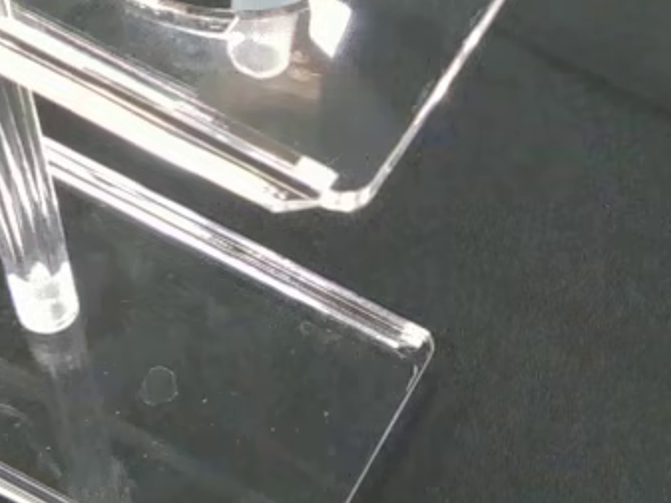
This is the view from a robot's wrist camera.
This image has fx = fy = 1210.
For pixel (305, 152) versus pixel (172, 329), closer to the camera is pixel (305, 152).
For pixel (498, 60) versus pixel (458, 380), closer to the camera is pixel (458, 380).
For pixel (429, 88) versus pixel (508, 327), closer to the camera is pixel (429, 88).
Going straight from pixel (458, 380) to pixel (172, 329) covers 8 cm.
